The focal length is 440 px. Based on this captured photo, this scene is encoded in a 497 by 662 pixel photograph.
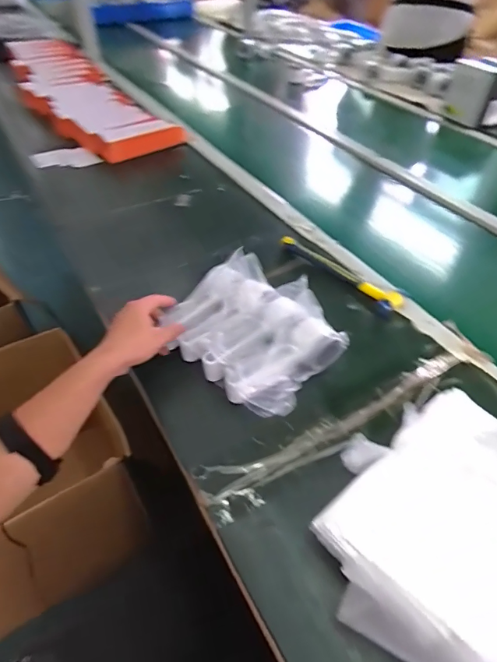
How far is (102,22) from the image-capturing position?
2.166 m

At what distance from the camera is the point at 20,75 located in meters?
1.394

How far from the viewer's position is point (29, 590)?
2.429 ft

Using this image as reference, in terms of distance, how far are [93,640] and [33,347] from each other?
672mm

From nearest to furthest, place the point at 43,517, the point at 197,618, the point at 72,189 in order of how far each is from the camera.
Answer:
the point at 197,618, the point at 43,517, the point at 72,189

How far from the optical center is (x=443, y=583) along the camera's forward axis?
0.390 metres

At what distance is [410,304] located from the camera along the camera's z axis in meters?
0.684

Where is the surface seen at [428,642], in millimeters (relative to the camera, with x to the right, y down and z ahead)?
(150, 260, 366)

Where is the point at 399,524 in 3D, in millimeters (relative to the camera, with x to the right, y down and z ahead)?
(146, 188, 424)

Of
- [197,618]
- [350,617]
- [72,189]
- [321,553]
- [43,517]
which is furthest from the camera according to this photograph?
[72,189]

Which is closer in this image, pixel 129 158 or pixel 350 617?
pixel 350 617

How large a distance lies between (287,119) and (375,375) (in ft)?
3.767

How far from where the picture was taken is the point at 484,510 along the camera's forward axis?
0.428 meters

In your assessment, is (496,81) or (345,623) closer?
(345,623)

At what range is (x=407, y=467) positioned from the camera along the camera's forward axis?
1.503ft

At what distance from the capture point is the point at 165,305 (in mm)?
630

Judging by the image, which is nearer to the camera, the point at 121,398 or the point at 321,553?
the point at 321,553

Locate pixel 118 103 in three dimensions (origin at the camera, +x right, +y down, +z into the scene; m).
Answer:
(-0.377, -0.662, 1.271)

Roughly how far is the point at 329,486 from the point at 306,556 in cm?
7.6

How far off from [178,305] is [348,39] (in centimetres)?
180.5

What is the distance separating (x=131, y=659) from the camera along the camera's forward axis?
646 mm

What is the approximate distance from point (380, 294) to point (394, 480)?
0.336 m

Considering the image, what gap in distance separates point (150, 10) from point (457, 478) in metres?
2.608
